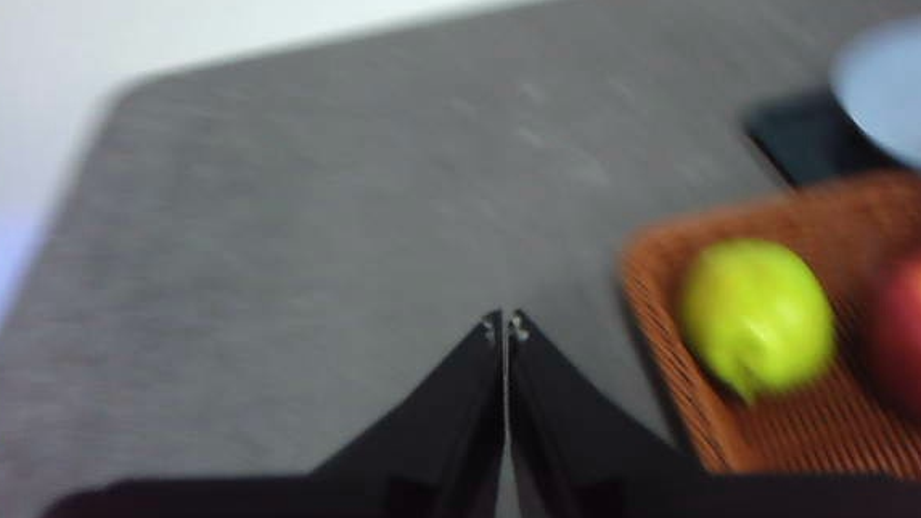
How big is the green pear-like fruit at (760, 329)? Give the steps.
Physical size ~ 8.0 cm
Opposite edges: (718, 244), (790, 388)
Size in the image = sqrt((790 - 718)**2 + (388 - 244)**2) = 161 px
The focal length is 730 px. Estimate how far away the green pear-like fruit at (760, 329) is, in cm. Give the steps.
Depth = focal length * physical size / size in the image = 730 * 8.0 / 161 = 36.3 cm
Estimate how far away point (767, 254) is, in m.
0.374
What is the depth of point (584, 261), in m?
0.499
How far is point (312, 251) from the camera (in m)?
0.546
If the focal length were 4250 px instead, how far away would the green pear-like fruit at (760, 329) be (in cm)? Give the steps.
Depth = focal length * physical size / size in the image = 4250 * 8.0 / 161 = 211.2 cm
